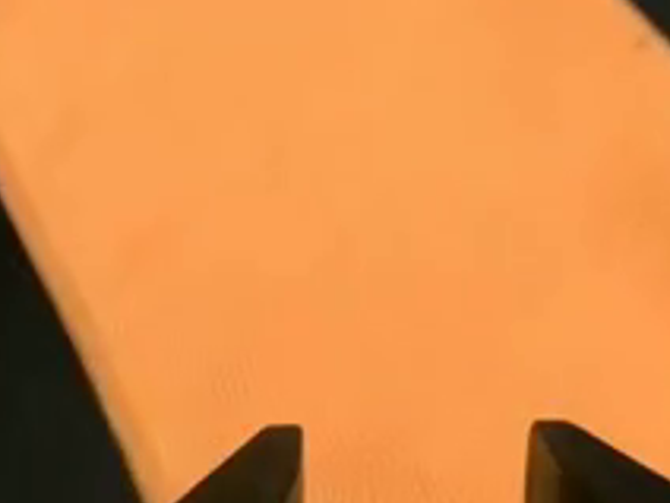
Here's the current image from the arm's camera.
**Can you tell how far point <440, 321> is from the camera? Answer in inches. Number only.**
8.8

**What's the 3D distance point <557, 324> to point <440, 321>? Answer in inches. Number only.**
1.0

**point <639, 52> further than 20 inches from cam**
No.

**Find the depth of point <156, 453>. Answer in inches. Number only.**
8.4

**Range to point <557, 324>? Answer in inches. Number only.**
8.7

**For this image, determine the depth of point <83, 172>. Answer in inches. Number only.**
9.8

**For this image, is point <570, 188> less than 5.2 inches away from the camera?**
No.

